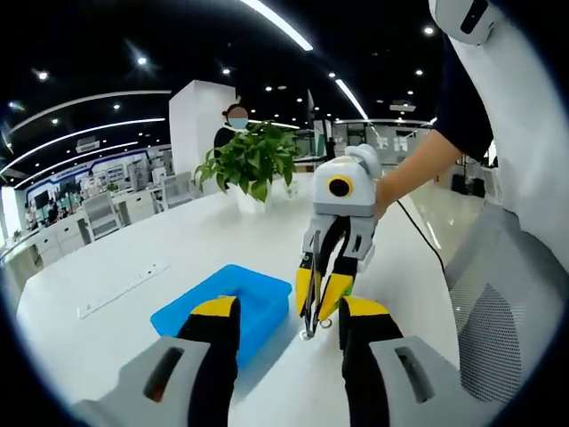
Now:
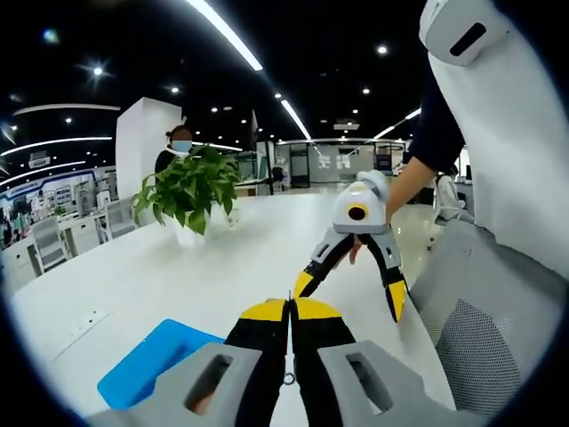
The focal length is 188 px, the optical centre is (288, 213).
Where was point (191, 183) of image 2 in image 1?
[255, 155]
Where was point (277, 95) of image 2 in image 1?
[331, 74]
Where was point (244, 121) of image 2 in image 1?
[299, 100]
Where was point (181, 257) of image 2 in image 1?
[241, 222]
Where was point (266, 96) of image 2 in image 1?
[320, 75]
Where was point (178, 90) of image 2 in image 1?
[229, 71]
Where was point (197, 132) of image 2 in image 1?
[253, 111]
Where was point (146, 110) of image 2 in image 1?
[198, 92]
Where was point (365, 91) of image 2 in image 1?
[418, 72]
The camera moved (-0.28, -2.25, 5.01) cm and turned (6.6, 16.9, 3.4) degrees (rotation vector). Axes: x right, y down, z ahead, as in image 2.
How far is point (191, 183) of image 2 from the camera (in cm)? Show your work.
In image 1: (255, 155)
Lens distortion: too large to triangulate
Depth ≈ 46.7 cm
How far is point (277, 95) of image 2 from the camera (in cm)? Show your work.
In image 1: (331, 74)
Lens distortion: too large to triangulate
Depth ≈ 346.4 cm
